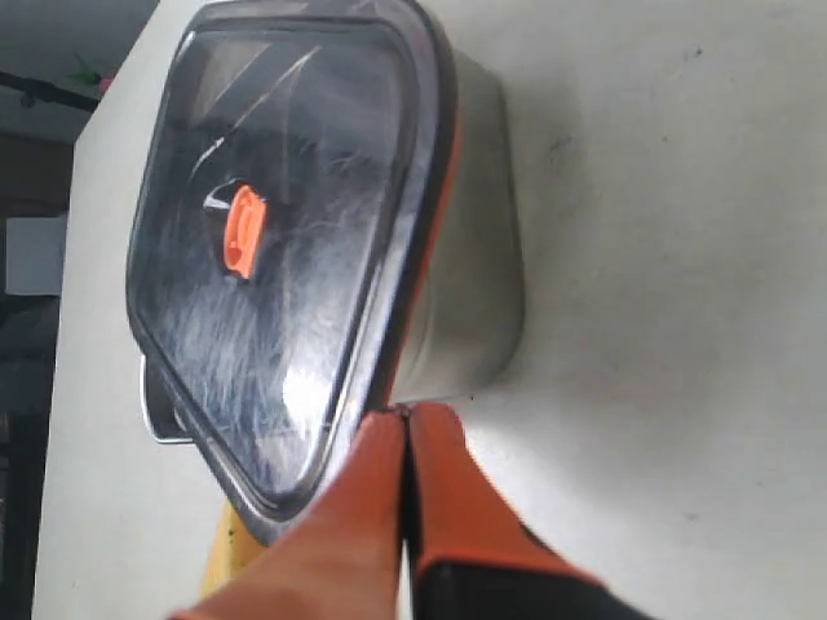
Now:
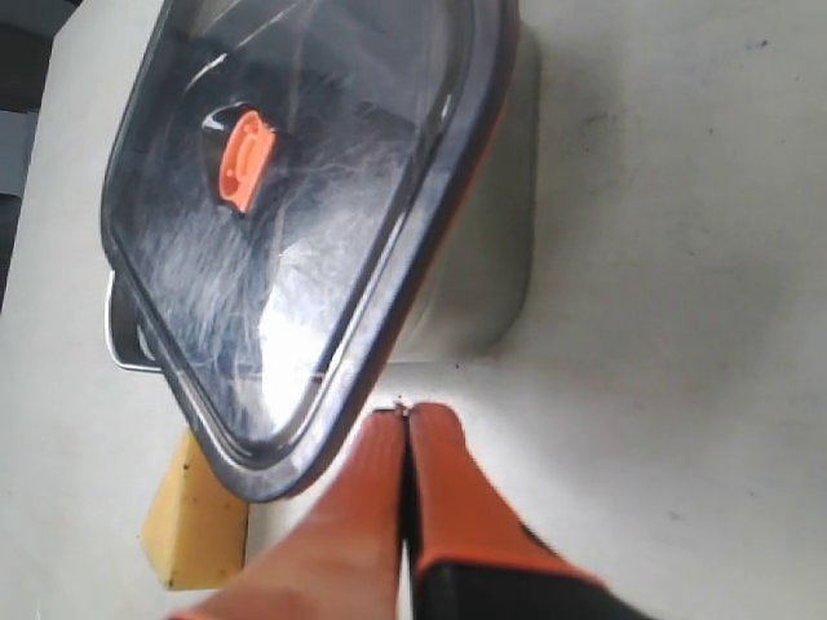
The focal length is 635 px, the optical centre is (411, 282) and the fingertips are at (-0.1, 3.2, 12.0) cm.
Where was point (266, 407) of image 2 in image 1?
[286, 459]
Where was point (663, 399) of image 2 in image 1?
[662, 403]
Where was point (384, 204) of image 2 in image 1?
[364, 252]
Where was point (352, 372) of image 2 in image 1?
[355, 412]
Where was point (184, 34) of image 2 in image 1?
[183, 124]
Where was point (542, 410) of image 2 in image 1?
[554, 429]
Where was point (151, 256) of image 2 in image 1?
[173, 332]
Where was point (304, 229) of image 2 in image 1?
[299, 286]
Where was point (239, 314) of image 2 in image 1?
[253, 374]
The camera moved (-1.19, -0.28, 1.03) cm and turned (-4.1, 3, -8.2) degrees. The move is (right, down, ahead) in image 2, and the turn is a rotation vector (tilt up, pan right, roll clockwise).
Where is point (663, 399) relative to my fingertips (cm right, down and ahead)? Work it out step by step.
In image 1: (662, 403)
Lens distortion: small
Corrected for the turn = (662, 403) rotated by (4.1, -3, 8.2) degrees = (606, 386)
Parallax in x = 606 - 663 = -57 px
Pixels from centre = 606 - 411 = 195 px
Depth = (focal length * move right - pixels from centre * move ahead) / parallax = (635 * (-1.19) - 195 * 1.03) / (-57) = (-755.65 - 200.85) / (-57) = -956.5 / (-57) = 16.8 cm
Right of the camera = (x - centre x) * depth / focal length = (663 - 411) * 16.8 / 635 = 6.7 cm
Down from the camera = (y - centre y) * depth / focal length = (399 - 282) * 16.8 / 635 = 3.1 cm
From the fingertips = (right, down, depth) - fingertips = (6.7, 3.1, 16.8) - (-0.1, 3.2, 12.0) = (6.8, -0.1, 4.8) cm
Would the fingertips close on that exact spot? no
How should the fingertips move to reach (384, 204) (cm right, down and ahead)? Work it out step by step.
In image 1: (364, 252)
Lens distortion: small
Corrected for the turn = (364, 252) rotated by (4.1, -3, 8.2) degrees = (338, 197)
Parallax in x = 338 - 384 = -46 px
Pixels from centre = 338 - 411 = -73 px
Depth = (focal length * move right - pixels from centre * move ahead) / parallax = (635 * (-1.19) - (-73) * 1.03) / (-46) = (-755.65 - (-75.19)) / (-46) = -680.46 / (-46) = 14.8 cm
Right of the camera = (x - centre x) * depth / focal length = (384 - 411) * 14.8 / 635 = -0.6 cm
Down from the camera = (y - centre y) * depth / focal length = (204 - 282) * 14.8 / 635 = -1.8 cm
From the fingertips = (right, down, depth) - fingertips = (-0.6, -1.8, 14.8) - (-0.1, 3.2, 12.0) = (-0.5, -5.0, 2.8) cm
Would the fingertips close on that exact spot? no
